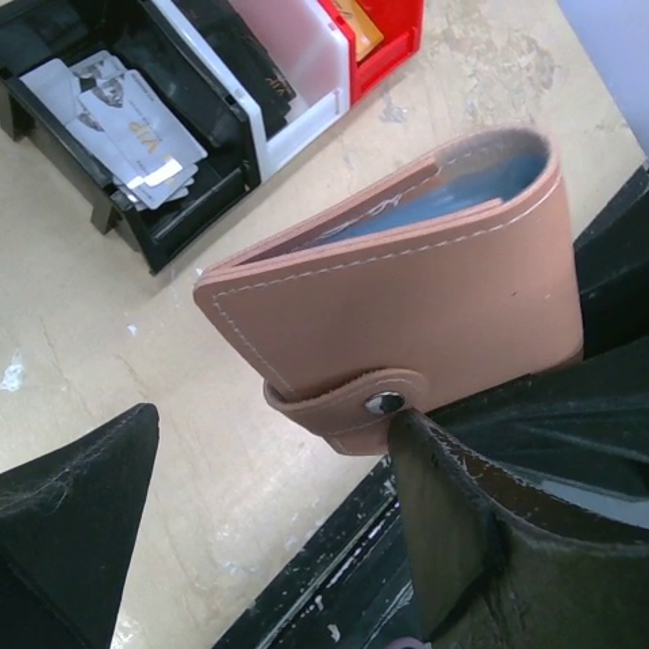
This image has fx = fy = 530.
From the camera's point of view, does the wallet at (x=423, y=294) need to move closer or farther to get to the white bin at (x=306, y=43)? Farther
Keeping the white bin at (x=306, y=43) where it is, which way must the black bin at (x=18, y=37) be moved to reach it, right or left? Right
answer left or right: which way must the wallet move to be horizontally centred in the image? Left
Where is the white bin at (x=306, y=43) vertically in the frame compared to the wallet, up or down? Up
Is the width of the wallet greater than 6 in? No
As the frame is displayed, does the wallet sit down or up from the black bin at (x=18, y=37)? Down
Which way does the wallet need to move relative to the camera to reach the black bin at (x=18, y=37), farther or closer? Farther
